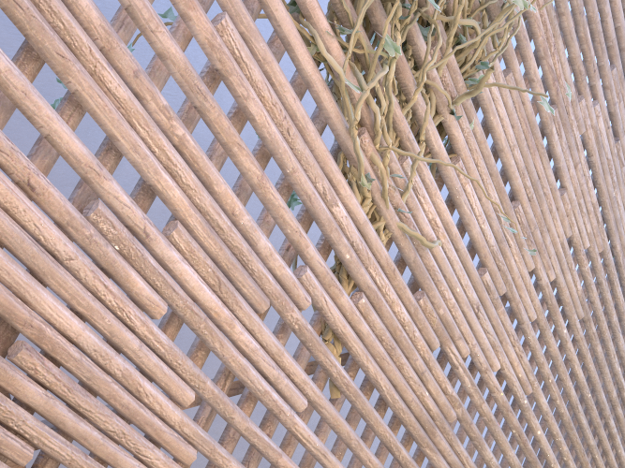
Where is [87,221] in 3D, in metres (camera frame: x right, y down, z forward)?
(-0.32, -0.01, 1.19)

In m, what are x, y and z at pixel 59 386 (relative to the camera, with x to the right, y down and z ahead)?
(-0.36, 0.20, 1.12)

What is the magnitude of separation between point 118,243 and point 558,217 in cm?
158

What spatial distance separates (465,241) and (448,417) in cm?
248

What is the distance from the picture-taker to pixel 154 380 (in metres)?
1.27

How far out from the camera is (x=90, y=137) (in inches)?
114

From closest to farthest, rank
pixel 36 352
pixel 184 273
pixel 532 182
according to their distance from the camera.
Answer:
pixel 36 352, pixel 184 273, pixel 532 182

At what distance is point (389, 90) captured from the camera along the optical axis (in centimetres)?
173

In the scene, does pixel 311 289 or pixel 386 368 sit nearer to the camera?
pixel 311 289

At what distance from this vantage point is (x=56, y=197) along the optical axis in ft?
3.78

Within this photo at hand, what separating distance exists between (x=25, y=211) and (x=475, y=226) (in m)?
1.23

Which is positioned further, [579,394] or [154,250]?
[579,394]

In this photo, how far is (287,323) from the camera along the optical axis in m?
1.53

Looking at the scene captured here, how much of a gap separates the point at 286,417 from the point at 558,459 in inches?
63.9

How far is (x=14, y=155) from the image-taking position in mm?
1112

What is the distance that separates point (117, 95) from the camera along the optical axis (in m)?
1.26

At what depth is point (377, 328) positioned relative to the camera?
173cm

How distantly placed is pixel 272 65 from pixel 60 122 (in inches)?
17.6

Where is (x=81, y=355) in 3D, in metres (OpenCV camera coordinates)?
(-0.34, 0.17, 1.16)

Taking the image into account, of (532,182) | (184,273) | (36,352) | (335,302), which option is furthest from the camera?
(532,182)

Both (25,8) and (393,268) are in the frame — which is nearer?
(25,8)

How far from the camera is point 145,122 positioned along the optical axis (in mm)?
1285

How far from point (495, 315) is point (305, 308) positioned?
0.79m
